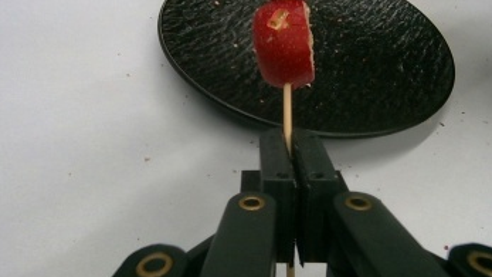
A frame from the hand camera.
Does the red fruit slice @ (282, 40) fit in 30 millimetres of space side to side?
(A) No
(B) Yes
B

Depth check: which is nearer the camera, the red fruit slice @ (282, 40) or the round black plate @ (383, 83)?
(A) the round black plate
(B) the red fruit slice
B

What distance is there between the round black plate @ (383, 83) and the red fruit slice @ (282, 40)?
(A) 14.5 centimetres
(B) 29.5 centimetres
A

